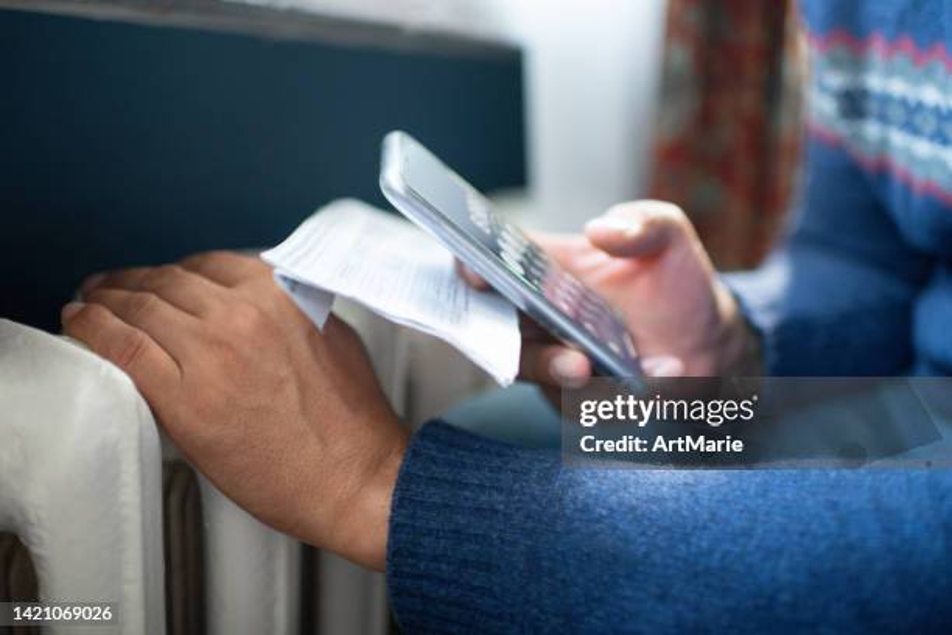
* **the smartphone estimated length:** 13.5 cm
